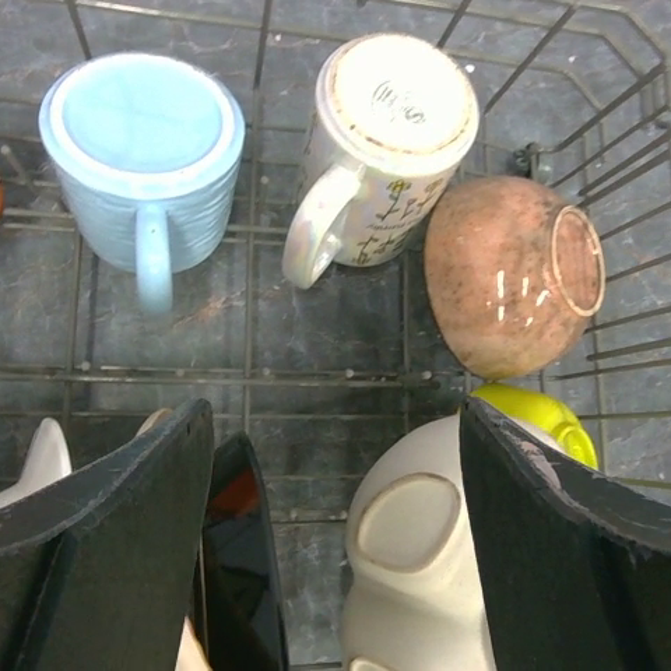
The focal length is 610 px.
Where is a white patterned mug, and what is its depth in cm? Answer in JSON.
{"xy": [396, 118], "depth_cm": 30.1}
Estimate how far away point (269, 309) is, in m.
0.43
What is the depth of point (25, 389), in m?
0.39
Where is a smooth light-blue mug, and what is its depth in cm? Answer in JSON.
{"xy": [141, 118], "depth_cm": 31.2}
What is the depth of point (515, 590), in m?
0.10
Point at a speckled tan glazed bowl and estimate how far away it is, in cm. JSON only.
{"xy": [512, 250], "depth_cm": 32.7}
